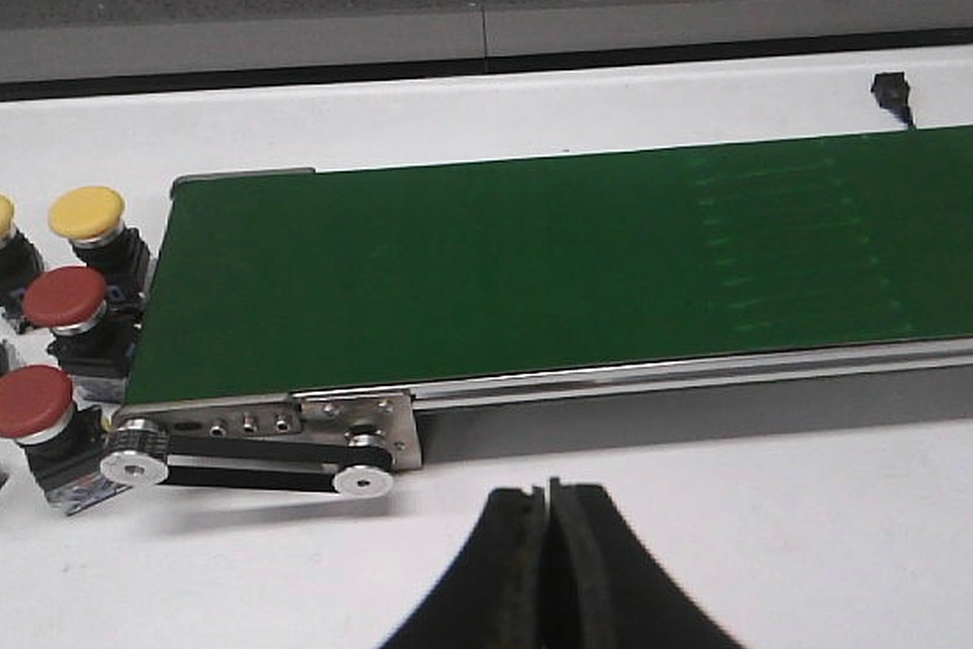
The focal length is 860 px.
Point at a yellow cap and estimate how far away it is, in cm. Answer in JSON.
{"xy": [85, 212], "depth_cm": 45.6}
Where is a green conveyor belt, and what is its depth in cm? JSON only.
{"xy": [453, 270], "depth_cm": 43.4}
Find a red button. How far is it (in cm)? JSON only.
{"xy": [25, 401], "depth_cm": 38.1}
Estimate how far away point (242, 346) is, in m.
0.406
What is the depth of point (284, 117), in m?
0.619
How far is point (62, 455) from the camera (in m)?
0.402
